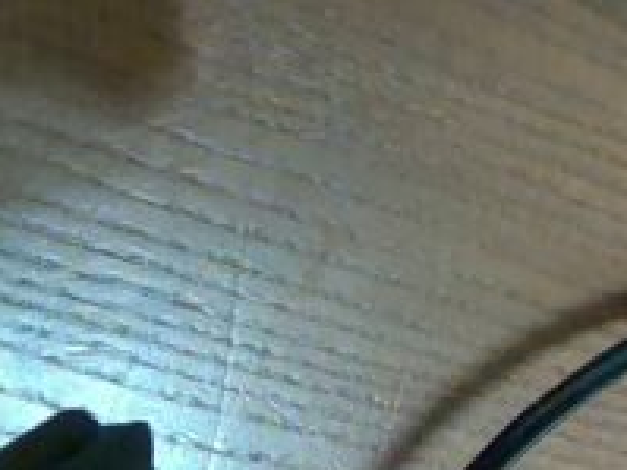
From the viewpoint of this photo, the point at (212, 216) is 14 cm away.
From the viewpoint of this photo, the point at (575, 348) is 15 cm away.
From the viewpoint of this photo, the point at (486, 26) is 13 cm away.
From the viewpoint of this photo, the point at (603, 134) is 14 cm away.
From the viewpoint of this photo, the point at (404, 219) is 14 cm away.
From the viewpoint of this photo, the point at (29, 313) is 14 cm away.
